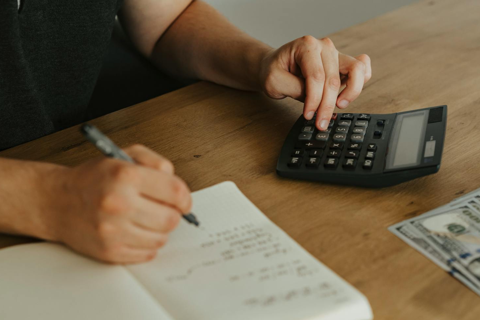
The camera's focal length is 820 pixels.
<question>closest to cam between the black calculator at (366, 148) and the black pen at (117, 154)? Reply in plain English.</question>
<answer>In the depth comparison of the black calculator at (366, 148) and the black pen at (117, 154), the closer one is the black pen.</answer>
<question>Estimate how far from the lens the hundred dollar bill at (430, 251) is. Reply in plain English.</question>
<answer>The z-distance from the camera to the hundred dollar bill at (430, 251) is 24.0 inches.</answer>
